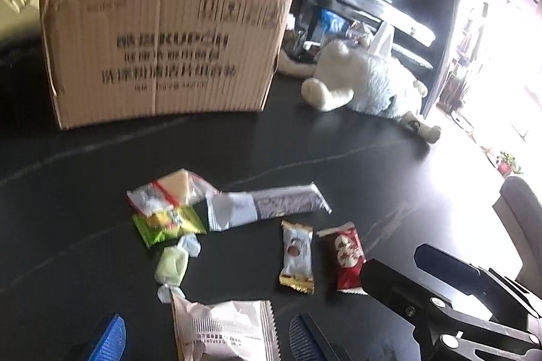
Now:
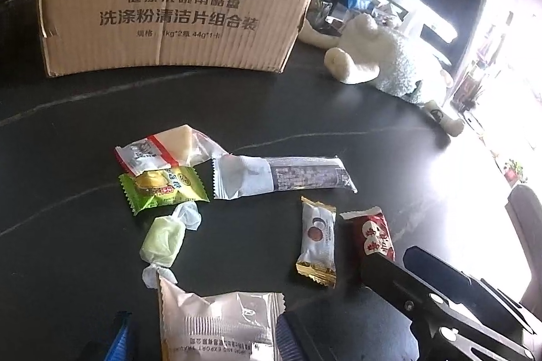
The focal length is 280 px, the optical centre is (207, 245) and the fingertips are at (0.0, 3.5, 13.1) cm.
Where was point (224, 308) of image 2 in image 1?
[221, 312]
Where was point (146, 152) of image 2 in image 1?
[152, 196]
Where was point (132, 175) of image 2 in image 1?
[143, 215]
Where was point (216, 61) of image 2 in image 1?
[204, 107]
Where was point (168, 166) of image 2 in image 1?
[171, 207]
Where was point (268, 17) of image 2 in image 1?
[246, 63]
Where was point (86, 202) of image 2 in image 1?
[107, 239]
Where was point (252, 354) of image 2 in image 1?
[247, 347]
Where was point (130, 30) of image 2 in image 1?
[128, 86]
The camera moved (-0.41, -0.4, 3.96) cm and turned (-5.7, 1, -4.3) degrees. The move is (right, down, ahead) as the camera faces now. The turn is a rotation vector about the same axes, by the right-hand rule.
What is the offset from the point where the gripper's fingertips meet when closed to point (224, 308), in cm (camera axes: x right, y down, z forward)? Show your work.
Match in image 1: (221, 312)
Lens distortion: small
Corrected for the turn = (221, 312) rotated by (5.7, -1, 4.3) degrees = (212, 284)
Parallax in y = 284 − 308 = -24 px
Pixels from centre = 284 − 245 = 39 px
Depth = (focal length × move down − pixels from centre × move ahead) / parallax = (280 × (-0.4) − 39 × 3.96) / (-24) = (-112 − 154.44) / (-24) = -266.44 / (-24) = 11.1 cm
Right of the camera = (x − centre x) × depth / focal length = (224 − 207) × 11.1 / 280 = 0.7 cm
Down from the camera = (y − centre y) × depth / focal length = (308 − 245) × 11.1 / 280 = 2.5 cm
From the fingertips = (right, down, depth) − fingertips = (0.7, 2.5, 11.1) − (0.0, 3.5, 13.1) = (0.7, -1.0, -2.0) cm
Is that point where the fingertips would close? maybe
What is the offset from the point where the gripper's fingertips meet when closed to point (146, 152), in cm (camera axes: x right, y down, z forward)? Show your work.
Match in image 1: (152, 196)
Lens distortion: too large to triangulate
Depth by eye ≈ 15.6 cm
Right of the camera ≈ -3.6 cm
Down from the camera ≈ -5.4 cm
From the fingertips = (right, down, depth) − fingertips = (-3.6, -5.4, 15.6) − (0.0, 3.5, 13.1) = (-3.6, -8.9, 2.5) cm
Is that point where the fingertips would close? no
